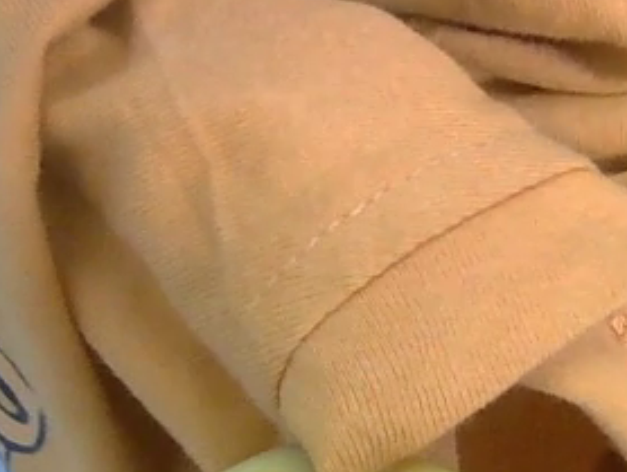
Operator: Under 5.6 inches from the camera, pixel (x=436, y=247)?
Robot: yes
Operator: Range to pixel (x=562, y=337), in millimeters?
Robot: 78 millimeters
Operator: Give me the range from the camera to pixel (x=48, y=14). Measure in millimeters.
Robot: 95 millimeters
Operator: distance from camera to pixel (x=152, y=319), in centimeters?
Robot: 10.4 centimeters
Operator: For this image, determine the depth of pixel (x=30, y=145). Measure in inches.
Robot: 3.9 inches
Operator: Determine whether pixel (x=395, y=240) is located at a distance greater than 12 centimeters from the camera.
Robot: no
